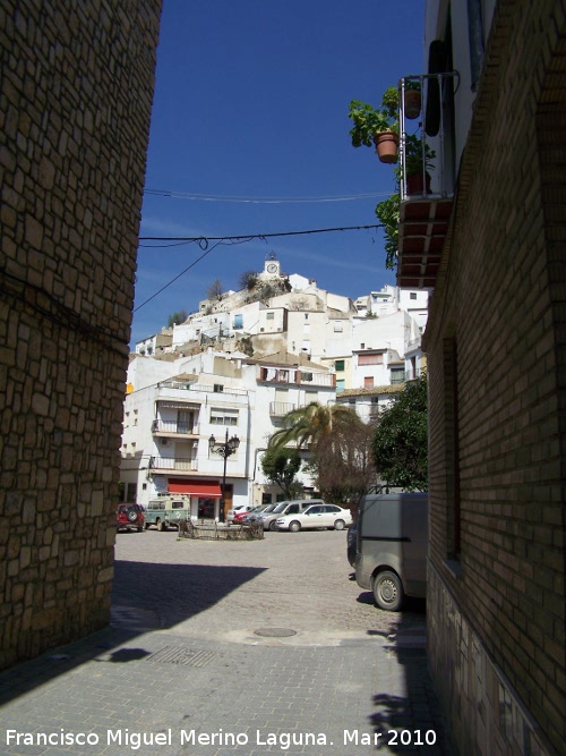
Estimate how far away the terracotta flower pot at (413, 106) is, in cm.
704.7
